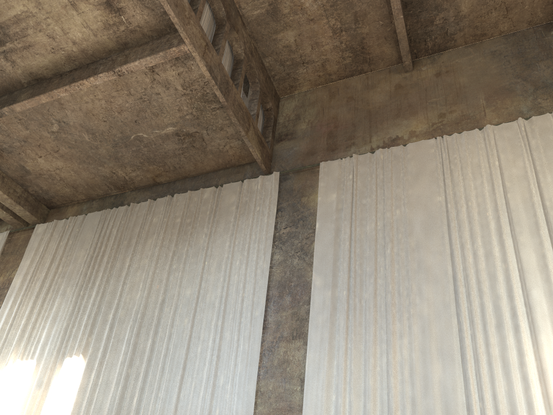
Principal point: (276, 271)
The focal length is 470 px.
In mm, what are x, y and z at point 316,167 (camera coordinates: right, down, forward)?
(908, -2387, 10851)

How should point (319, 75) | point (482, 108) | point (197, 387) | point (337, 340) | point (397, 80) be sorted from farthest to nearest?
point (319, 75), point (397, 80), point (482, 108), point (197, 387), point (337, 340)

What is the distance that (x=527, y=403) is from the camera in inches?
261

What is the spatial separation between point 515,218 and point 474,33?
5.19 m

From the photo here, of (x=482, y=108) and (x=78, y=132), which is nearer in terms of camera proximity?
(x=482, y=108)

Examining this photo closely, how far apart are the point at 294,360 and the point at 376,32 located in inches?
304

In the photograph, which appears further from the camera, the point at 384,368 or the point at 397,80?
the point at 397,80

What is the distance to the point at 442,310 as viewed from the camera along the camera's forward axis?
25.6 ft

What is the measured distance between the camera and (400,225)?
8969 millimetres

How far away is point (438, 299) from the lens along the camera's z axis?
7.92 metres

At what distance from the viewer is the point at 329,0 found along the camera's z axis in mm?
10388

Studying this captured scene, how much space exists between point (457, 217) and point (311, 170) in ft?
11.8

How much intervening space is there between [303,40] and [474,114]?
172 inches

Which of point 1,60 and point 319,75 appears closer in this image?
point 1,60

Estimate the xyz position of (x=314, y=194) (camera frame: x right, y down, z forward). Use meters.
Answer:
(0.83, -1.69, 10.44)

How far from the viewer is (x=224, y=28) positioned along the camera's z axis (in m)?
9.95

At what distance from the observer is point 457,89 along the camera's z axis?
10387 millimetres

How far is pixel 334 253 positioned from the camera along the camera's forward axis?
9.20m

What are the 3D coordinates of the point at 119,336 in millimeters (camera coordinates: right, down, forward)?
(-3412, 1412, 10287)

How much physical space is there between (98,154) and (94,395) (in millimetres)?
6019

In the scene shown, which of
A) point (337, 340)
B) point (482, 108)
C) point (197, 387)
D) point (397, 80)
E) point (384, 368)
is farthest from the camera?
point (397, 80)

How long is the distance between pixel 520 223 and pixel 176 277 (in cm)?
687

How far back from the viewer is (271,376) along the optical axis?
857 centimetres
